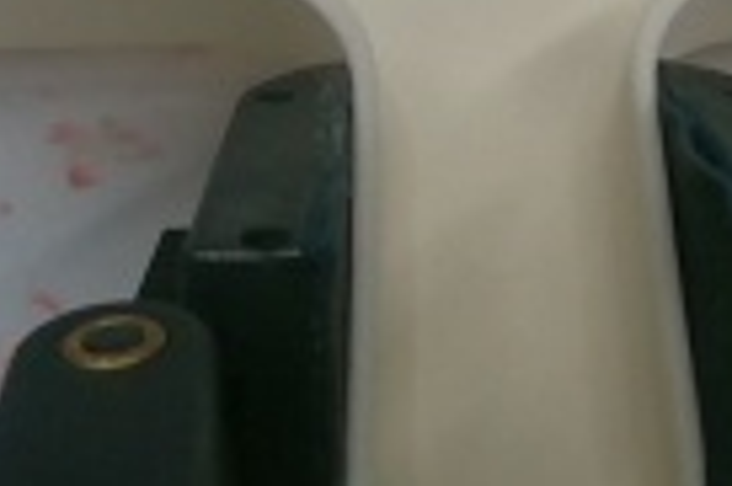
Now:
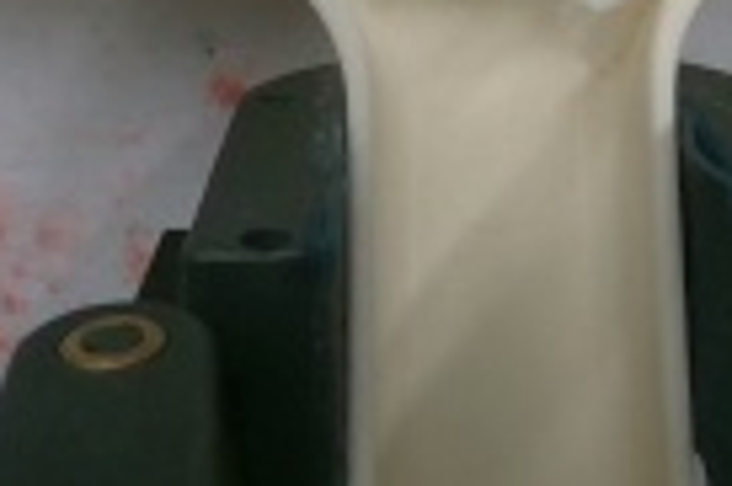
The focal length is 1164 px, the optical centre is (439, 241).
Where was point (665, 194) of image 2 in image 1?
moved
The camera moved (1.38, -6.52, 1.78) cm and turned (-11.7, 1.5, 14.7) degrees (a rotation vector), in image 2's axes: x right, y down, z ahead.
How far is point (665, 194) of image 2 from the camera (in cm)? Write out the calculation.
In image 1: it moved, so can't triangulate
Depth ≈ 9.0 cm
